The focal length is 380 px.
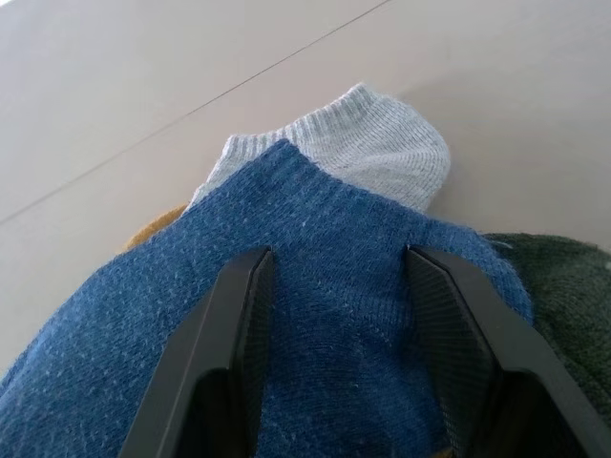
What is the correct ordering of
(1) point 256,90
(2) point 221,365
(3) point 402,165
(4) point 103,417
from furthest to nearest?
(1) point 256,90
(3) point 402,165
(4) point 103,417
(2) point 221,365

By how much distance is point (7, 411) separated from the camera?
0.269 feet

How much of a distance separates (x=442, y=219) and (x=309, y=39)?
0.474ft

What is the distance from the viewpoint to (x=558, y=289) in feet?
0.288

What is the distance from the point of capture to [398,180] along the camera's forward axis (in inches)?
4.49

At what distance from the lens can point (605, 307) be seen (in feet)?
0.285

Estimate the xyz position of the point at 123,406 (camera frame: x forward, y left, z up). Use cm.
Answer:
(8.0, 3.9, -3.8)

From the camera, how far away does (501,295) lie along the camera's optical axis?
8.2cm

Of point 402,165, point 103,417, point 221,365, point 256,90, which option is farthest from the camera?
point 256,90

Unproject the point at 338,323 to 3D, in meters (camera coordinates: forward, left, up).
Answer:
(0.088, -0.008, -0.022)

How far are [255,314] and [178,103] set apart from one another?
19.7 cm

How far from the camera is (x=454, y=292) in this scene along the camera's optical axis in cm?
6.9

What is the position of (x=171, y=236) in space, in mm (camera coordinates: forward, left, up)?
(104, 37, -1)

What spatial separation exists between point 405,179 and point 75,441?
4.12 inches

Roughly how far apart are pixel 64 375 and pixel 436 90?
0.550 feet

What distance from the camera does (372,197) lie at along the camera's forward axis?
10.1 cm

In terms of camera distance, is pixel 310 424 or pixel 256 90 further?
pixel 256 90

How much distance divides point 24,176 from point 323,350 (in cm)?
25.7

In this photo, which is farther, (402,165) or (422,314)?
(402,165)

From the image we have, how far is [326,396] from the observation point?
82 millimetres

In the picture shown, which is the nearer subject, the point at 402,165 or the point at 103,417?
the point at 103,417

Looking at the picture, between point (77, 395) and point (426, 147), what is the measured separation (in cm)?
11.6

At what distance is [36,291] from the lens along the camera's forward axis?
0.598 feet
